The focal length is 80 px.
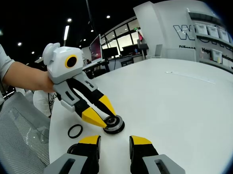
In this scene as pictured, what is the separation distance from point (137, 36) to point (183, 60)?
3066 mm

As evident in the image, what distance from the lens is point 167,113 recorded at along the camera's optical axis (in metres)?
0.158

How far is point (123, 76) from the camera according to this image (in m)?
0.500

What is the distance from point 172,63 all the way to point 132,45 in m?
2.885

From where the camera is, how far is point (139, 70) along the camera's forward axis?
0.555 meters

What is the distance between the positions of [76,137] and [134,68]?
1.954 feet

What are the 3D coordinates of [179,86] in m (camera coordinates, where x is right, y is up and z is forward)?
(0.230, 0.009, 0.248)

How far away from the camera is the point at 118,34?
3.764m

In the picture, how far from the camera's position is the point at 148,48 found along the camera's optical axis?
2.245 metres

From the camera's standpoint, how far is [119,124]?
0.144 metres

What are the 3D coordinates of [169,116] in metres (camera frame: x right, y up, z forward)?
(0.115, -0.061, 0.147)

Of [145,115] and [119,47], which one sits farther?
[119,47]

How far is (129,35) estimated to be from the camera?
3.364 metres

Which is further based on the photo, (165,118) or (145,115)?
(145,115)

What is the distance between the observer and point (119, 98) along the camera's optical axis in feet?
0.882

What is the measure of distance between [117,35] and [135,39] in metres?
1.146

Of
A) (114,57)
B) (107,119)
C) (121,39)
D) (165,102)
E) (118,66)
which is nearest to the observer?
(107,119)

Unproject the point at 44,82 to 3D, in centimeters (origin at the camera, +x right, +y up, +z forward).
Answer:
(-17.1, 1.7, 14.7)

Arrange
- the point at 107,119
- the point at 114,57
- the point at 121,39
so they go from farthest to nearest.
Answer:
the point at 121,39 → the point at 114,57 → the point at 107,119

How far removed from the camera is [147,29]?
1.988 meters

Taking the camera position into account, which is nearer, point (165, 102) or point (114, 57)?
point (165, 102)

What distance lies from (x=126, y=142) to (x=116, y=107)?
0.112 meters

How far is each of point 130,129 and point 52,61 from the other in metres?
0.203
